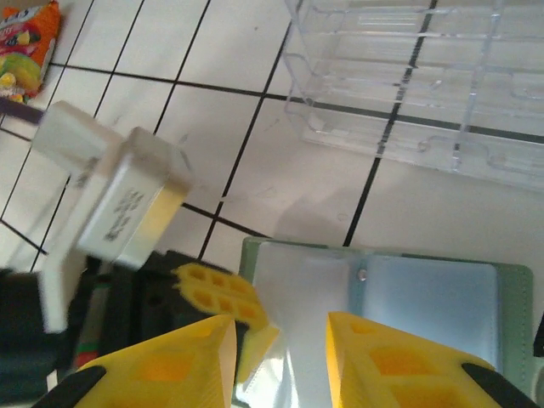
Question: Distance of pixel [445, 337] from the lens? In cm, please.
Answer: 16.4 cm

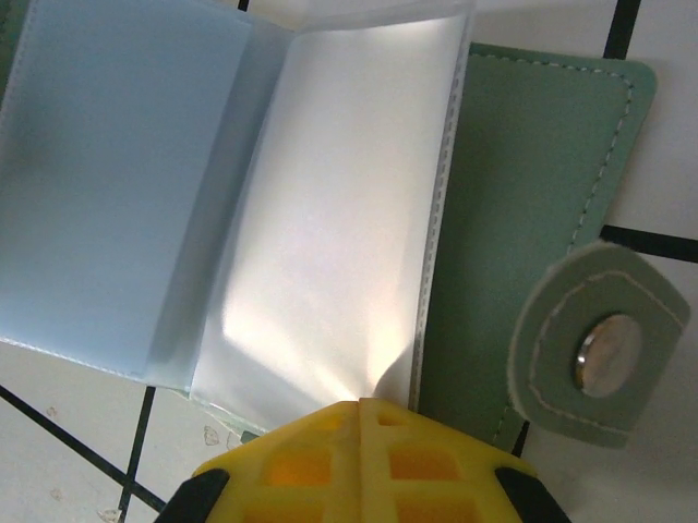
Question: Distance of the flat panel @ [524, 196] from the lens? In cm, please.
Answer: 8.7 cm

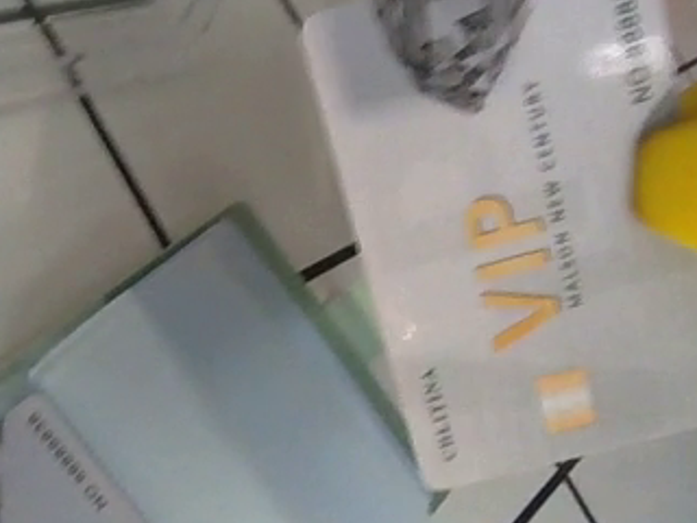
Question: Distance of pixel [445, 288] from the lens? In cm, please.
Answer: 14.7 cm

